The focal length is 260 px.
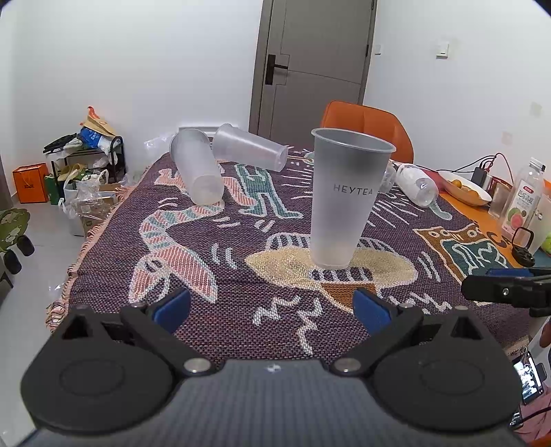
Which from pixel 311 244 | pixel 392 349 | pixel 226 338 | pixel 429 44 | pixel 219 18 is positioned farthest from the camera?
pixel 219 18

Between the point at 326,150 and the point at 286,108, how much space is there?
1738mm

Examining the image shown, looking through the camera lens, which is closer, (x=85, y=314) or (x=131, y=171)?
(x=85, y=314)

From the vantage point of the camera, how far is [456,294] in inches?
10.55

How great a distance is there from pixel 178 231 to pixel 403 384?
315 mm

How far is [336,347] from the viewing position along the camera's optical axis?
205 millimetres

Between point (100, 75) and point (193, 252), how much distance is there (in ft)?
6.461

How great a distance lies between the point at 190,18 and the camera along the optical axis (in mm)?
1260

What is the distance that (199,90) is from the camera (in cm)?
158.8

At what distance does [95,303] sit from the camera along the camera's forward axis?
0.667ft

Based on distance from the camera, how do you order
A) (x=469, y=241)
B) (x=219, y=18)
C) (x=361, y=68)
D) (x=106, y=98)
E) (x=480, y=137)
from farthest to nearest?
(x=361, y=68)
(x=106, y=98)
(x=219, y=18)
(x=480, y=137)
(x=469, y=241)

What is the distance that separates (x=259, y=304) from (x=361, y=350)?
18.0 cm

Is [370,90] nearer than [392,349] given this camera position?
No

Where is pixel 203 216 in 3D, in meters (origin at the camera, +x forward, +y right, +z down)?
(0.349, -0.097, -0.018)

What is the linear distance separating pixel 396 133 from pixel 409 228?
2.609 feet

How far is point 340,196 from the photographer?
23.2 centimetres

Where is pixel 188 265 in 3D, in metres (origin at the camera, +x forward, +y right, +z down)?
(0.260, -0.089, 0.039)

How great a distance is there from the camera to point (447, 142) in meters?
1.019

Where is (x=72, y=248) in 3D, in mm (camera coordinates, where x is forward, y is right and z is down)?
(1235, -1250, 120)

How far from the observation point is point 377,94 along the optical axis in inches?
61.74

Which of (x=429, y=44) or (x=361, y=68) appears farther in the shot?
(x=361, y=68)

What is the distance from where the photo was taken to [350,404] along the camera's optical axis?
0.044 meters

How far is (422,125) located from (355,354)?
59.78 inches
